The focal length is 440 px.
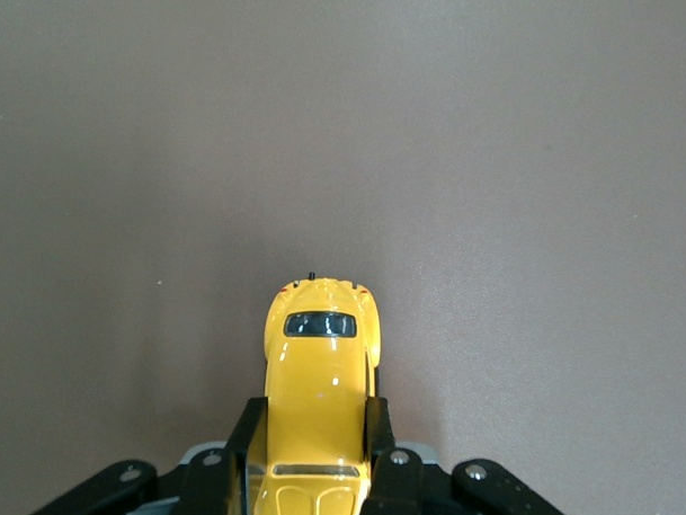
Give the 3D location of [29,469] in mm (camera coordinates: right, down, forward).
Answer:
(-130, 88, 181)

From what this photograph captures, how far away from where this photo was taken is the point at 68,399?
18.5 centimetres

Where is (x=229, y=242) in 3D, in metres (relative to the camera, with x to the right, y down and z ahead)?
(-0.051, -0.007, 0.195)

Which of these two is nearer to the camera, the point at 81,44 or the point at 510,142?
the point at 510,142

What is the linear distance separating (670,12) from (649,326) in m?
0.15

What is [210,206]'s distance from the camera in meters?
0.20

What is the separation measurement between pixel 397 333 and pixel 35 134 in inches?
7.74

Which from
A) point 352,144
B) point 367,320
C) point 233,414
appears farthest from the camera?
point 352,144

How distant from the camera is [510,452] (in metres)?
0.17

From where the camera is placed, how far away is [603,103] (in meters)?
0.20

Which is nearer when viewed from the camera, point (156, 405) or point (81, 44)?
point (156, 405)

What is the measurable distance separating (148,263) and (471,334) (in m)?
0.14

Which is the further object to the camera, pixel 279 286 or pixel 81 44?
pixel 81 44

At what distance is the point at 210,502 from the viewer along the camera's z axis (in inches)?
3.63

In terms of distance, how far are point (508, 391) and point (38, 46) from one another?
0.910 ft

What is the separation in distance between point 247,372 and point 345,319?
6.1 centimetres

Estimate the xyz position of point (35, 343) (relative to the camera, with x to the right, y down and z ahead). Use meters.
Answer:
(-0.135, 0.038, 0.190)

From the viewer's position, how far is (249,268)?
0.630 feet

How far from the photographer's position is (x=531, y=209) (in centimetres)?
19.1

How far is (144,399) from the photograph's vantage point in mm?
184

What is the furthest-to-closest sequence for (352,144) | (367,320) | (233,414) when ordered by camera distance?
(352,144) → (233,414) → (367,320)

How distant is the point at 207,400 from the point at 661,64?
25.3cm

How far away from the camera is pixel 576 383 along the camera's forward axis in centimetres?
17.6
